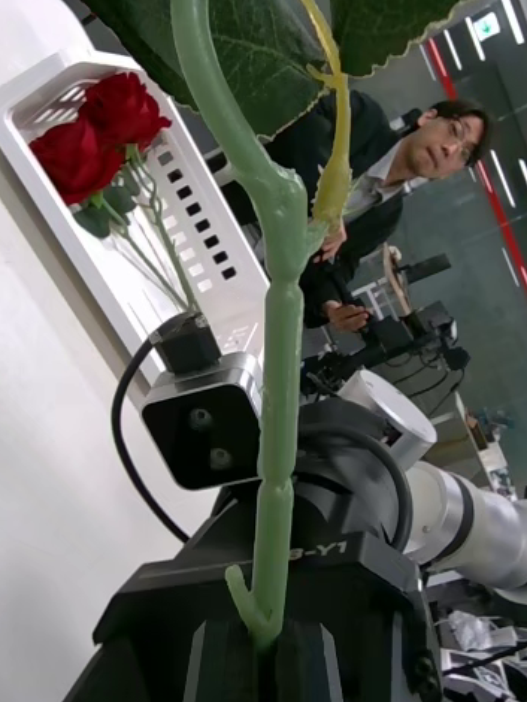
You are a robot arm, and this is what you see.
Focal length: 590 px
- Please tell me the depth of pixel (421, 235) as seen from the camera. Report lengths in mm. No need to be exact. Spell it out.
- Five thousand thirty-five millimetres.
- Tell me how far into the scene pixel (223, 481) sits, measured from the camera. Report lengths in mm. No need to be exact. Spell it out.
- Two hundred seventeen millimetres.
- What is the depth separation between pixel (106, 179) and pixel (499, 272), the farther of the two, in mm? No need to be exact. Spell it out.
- Four thousand four hundred fifteen millimetres.
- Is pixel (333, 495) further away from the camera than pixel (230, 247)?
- No.
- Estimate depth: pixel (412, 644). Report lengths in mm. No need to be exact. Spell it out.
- One hundred eighty-four millimetres.
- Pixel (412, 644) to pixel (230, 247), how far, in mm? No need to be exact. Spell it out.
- Six hundred seventy-one millimetres.
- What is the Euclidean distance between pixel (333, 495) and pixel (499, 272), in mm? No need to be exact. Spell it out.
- Five thousand two hundred nineteen millimetres.
